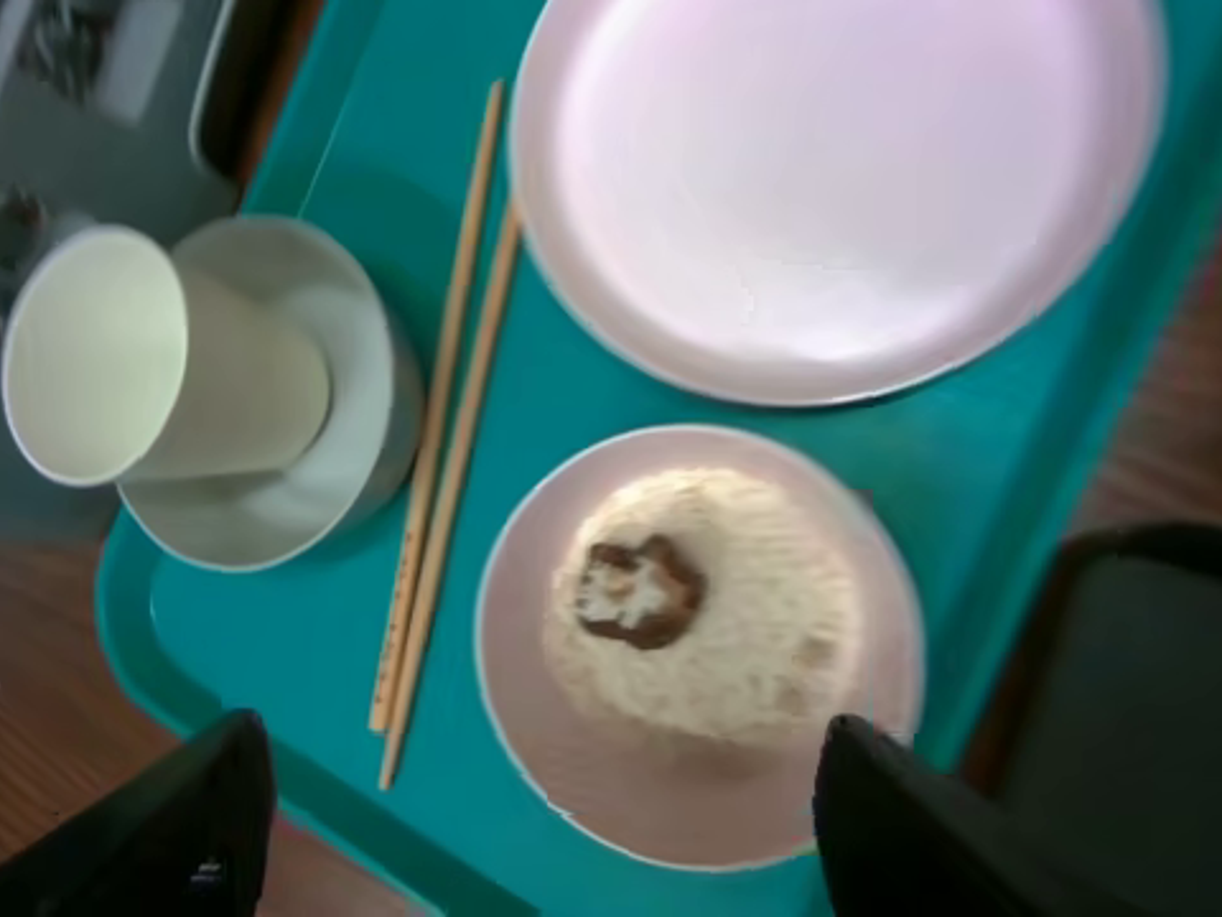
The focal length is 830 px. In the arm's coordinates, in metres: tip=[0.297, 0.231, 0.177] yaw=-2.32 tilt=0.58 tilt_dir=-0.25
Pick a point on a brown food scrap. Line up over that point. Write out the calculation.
Brown food scrap: at (640, 587)
Going straight down, the gripper lands at: (699, 612)
Gap right in the picture: about -0.016 m
Gap up in the picture: about 0.007 m
Picture right, in the arm's axes = (cos(yaw), sin(yaw)) = (cos(-2.32), sin(-2.32)) = (-0.681, -0.732)
Picture up, in the arm's axes = (-sin(yaw), cos(yaw)) = (0.732, -0.681)
Move = gap right * picture right + gap up * picture up = -0.016 * (-0.681, -0.732) + 0.007 * (0.732, -0.681) = (0.016, 0.007) m
Goal = tip + move = (0.297, 0.231) + (0.016, 0.007) = (0.313, 0.238) m
Distance to move = sqrt(0.016^2 + 0.007^2) = 0.017 m
Lined up already (within 0.02 m)? 0.017 < 0.02, so yes
